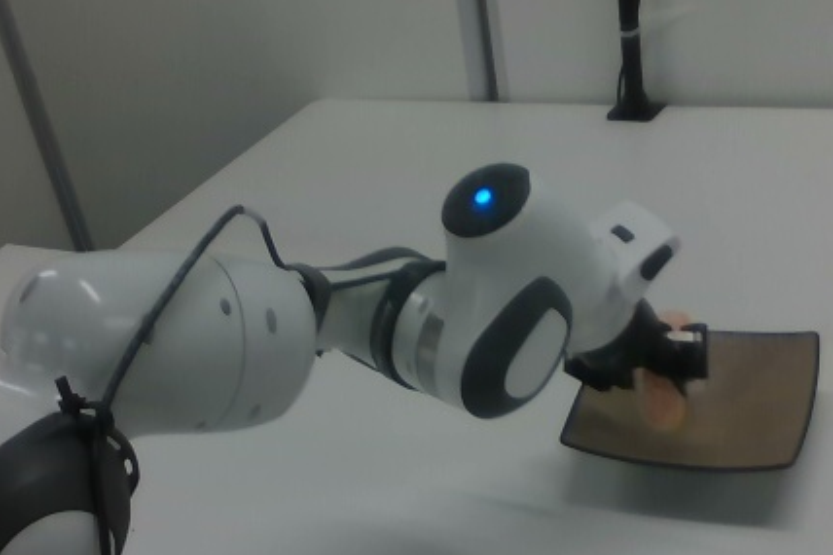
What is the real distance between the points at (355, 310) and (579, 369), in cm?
26.1
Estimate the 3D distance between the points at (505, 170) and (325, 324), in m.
0.171
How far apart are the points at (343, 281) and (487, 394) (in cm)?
13.8
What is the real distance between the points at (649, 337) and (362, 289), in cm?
25.1
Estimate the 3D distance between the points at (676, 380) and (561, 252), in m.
0.259
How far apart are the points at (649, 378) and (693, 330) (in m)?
0.106
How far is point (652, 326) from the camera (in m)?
0.981
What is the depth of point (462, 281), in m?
0.838
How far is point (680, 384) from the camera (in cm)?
106.5
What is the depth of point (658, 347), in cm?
99.9
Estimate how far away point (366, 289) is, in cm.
89.7
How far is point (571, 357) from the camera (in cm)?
105.8
